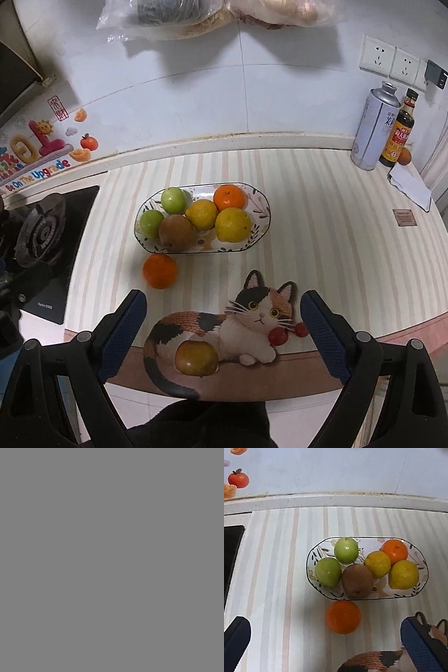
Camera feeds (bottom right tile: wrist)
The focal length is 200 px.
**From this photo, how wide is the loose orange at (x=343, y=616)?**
0.065 metres

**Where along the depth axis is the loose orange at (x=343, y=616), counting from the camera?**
0.336 metres

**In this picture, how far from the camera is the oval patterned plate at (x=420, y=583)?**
0.397 metres

